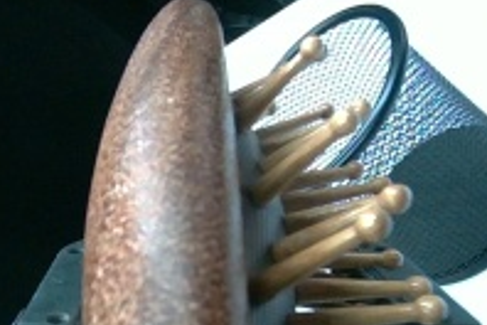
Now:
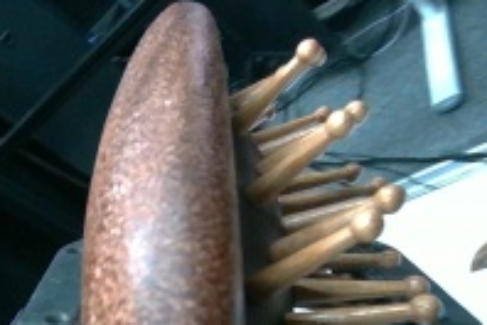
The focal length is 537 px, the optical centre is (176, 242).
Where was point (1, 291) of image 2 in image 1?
[115, 70]
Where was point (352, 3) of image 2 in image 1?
out of view
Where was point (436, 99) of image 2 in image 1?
out of view
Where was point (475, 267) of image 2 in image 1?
out of view
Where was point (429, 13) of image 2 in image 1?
out of view
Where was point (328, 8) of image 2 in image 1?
out of view
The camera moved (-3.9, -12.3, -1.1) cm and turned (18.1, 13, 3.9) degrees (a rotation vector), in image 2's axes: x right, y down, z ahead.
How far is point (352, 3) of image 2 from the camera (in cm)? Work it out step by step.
In image 1: out of view, so can't triangulate
Estimated depth ~ 190.6 cm
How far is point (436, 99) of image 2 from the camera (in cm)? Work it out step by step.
In image 1: out of view, so can't triangulate
Estimated depth ~ 132.7 cm
